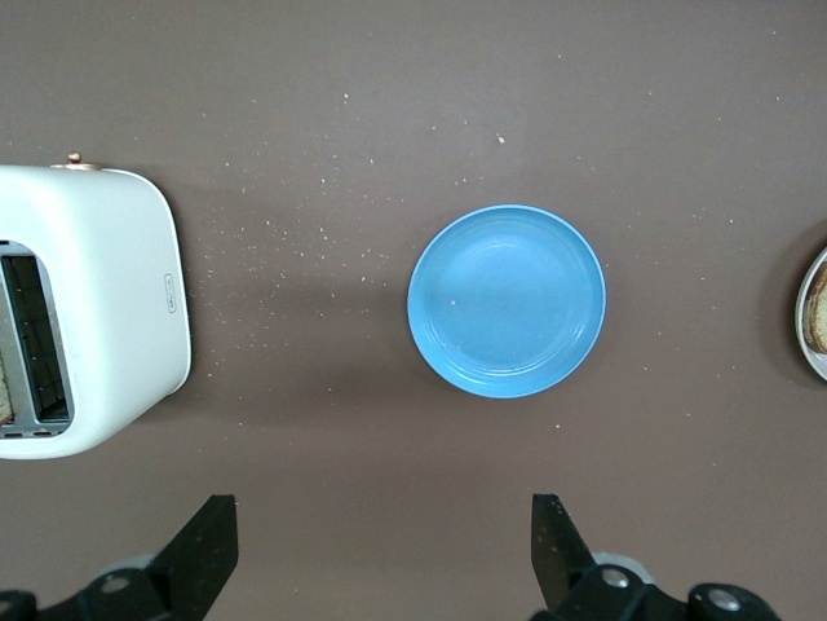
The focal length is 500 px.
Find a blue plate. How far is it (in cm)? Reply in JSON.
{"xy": [507, 294], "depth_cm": 51.6}
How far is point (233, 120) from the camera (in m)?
0.480
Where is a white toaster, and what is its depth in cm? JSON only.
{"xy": [93, 300], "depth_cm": 36.7}
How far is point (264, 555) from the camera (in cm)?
59.5
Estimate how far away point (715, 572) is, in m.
0.605
